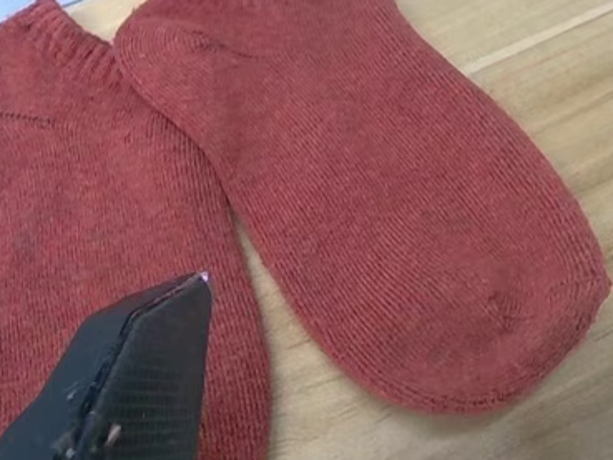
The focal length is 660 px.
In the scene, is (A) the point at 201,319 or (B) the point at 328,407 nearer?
(A) the point at 201,319

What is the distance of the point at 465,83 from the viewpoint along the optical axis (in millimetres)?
193

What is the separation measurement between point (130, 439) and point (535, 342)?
106 mm

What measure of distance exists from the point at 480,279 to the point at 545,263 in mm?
17

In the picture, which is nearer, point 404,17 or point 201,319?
point 201,319

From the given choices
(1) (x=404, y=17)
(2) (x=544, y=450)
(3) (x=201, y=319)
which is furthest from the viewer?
(1) (x=404, y=17)

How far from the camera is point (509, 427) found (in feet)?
0.50

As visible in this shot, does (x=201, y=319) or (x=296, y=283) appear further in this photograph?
(x=296, y=283)

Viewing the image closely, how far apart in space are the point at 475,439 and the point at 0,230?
0.13m

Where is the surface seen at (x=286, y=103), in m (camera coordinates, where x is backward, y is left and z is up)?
(-0.195, 0.006, 0.038)

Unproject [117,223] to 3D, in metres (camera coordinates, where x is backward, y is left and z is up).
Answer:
(-0.180, 0.050, 0.002)

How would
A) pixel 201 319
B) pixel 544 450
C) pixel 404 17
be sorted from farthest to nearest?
pixel 404 17
pixel 544 450
pixel 201 319

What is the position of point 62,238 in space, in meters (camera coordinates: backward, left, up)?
(-0.180, 0.064, -0.002)

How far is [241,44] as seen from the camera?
0.21 m

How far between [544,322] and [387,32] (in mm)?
107

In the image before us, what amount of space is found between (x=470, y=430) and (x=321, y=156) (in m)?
0.08

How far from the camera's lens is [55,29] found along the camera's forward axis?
210 millimetres

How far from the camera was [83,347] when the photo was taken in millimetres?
77

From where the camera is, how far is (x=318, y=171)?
17.8 centimetres

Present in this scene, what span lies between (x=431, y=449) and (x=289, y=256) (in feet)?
0.19

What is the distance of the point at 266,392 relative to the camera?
0.510 ft

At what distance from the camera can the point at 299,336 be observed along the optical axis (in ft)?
0.55

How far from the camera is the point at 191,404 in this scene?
3.81 inches
